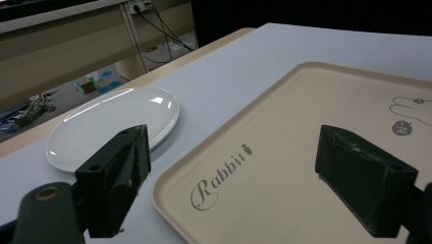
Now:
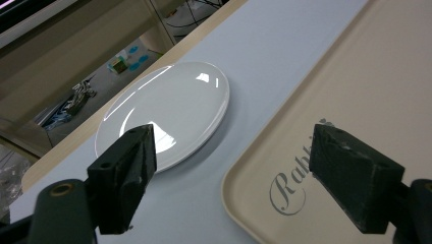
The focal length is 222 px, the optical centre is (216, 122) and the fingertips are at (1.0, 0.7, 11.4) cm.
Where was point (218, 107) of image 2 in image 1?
[166, 124]
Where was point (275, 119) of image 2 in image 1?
[208, 139]
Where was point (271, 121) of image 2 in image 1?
[205, 140]
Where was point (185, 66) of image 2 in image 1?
[145, 90]
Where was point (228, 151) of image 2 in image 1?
[166, 161]
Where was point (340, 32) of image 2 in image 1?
[272, 83]
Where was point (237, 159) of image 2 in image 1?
[171, 165]
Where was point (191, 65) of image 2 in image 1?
[150, 90]
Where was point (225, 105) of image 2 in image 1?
[173, 123]
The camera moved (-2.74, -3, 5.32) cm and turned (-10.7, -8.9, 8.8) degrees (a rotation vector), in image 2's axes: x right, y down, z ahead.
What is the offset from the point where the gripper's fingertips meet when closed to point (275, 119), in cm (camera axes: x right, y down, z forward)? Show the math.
In image 1: (208, 139)
Lens distortion: small
Corrected for the turn = (208, 139) rotated by (10.7, 8.9, -8.8) degrees = (242, 96)
Parallax in x = 242 - 275 = -33 px
Pixels from centre = 242 - 216 = 26 px
Depth = (focal length × move right - pixels from centre × move ahead) / parallax = (222 × (-2.74) - 26 × 5.32) / (-33) = (-608.28 - 138.32) / (-33) = -746.6 / (-33) = 22.6 cm
Right of the camera = (x - centre x) × depth / focal length = (275 - 216) × 22.6 / 222 = 6.0 cm
Down from the camera = (y - centre y) × depth / focal length = (119 - 122) × 22.6 / 222 = -0.3 cm
Offset = (right, down, depth) - fingertips = (6.0, -0.3, 22.6) - (1.0, 0.7, 11.4) = (5.0, -1.0, 11.2) cm
Between the fingers? no
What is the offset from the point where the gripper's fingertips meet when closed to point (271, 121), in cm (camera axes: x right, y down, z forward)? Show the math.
In image 1: (205, 140)
Lens distortion: small
Corrected for the turn = (205, 140) rotated by (10.7, 8.9, -8.8) degrees = (239, 97)
Parallax in x = 239 - 271 = -32 px
Pixels from centre = 239 - 216 = 23 px
Depth = (focal length × move right - pixels from centre × move ahead) / parallax = (222 × (-2.74) - 23 × 5.32) / (-32) = (-608.28 - 122.36) / (-32) = -730.64 / (-32) = 22.8 cm
Right of the camera = (x - centre x) × depth / focal length = (271 - 216) × 22.8 / 222 = 5.6 cm
Down from the camera = (y - centre y) × depth / focal length = (121 - 122) × 22.8 / 222 = -0.1 cm
Offset = (right, down, depth) - fingertips = (5.6, -0.1, 22.8) - (1.0, 0.7, 11.4) = (4.6, -0.8, 11.4) cm
Between the fingers? no
